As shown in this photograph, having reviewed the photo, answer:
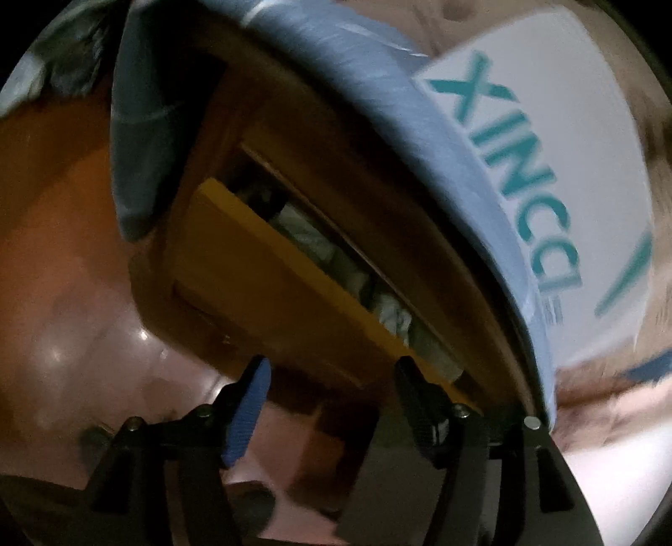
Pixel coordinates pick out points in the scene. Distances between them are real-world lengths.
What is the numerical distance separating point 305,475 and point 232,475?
186 millimetres

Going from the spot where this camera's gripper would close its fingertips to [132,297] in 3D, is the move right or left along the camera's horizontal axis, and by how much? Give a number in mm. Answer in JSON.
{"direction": "left", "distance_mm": 383}

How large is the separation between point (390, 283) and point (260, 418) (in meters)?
0.427

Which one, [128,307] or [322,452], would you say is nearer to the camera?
[128,307]

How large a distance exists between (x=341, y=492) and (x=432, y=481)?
0.324 metres

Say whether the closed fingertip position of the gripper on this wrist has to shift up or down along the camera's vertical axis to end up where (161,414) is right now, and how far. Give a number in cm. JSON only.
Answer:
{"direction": "down", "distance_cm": 20.0}

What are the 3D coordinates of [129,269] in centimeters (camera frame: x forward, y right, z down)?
(39.3, -39.8, -3.9)

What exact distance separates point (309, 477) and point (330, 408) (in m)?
0.191

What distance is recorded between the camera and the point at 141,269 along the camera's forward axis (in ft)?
1.345

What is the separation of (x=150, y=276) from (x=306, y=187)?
424 millimetres

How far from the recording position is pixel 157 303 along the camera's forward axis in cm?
41.9

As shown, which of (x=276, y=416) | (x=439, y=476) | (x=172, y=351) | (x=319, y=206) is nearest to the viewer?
(x=319, y=206)

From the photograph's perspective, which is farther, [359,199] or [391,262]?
[391,262]

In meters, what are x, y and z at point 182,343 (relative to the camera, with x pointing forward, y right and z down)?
(0.433, -0.288, 0.105)

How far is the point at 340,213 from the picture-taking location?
7.22 inches

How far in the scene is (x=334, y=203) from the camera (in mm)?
176

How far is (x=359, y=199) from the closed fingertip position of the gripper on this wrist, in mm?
100

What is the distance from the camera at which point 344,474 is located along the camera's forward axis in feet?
1.839

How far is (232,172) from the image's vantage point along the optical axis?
0.606 feet

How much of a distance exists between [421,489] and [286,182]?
1.677ft

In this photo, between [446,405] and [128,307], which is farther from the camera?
[128,307]

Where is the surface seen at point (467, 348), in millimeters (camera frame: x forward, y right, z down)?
(240, 142, 62)

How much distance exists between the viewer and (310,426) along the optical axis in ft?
1.797

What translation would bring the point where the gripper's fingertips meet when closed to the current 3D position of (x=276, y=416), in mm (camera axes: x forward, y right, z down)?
(374, -120, 241)

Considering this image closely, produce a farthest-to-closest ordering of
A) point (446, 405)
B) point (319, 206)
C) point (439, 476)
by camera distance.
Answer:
1. point (439, 476)
2. point (319, 206)
3. point (446, 405)

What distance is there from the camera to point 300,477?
0.490m

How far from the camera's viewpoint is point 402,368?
0.100 m
